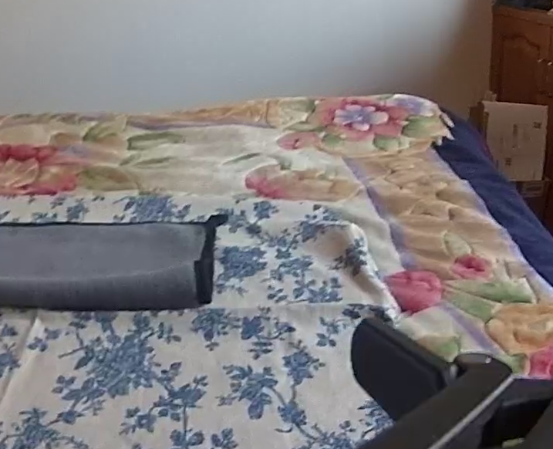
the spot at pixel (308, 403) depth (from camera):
14.7 inches
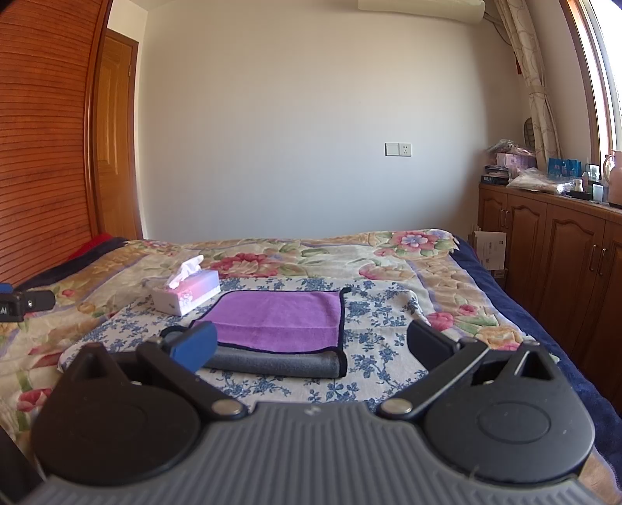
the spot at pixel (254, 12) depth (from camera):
58.4 inches
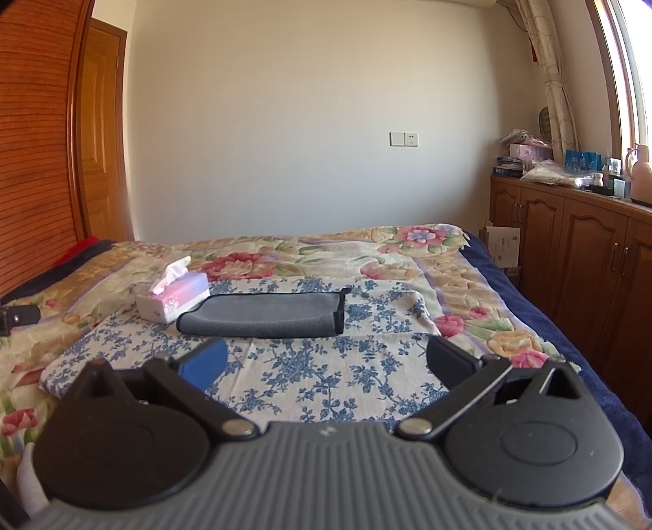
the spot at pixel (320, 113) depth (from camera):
64.4 inches
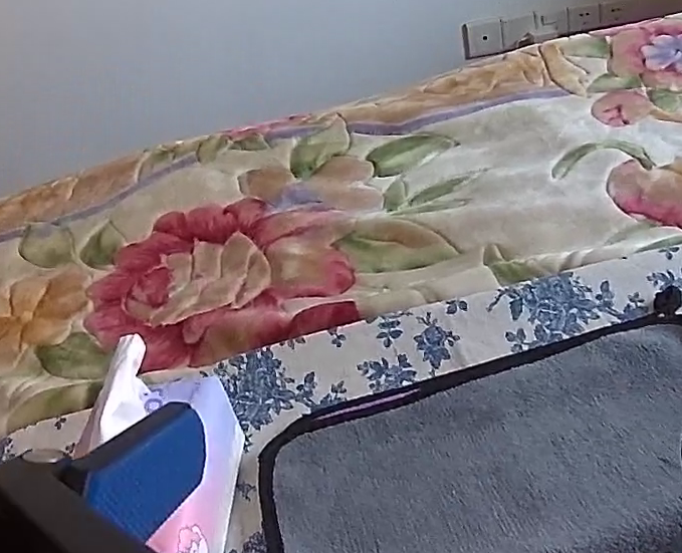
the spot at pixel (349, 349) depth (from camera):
21.2 inches
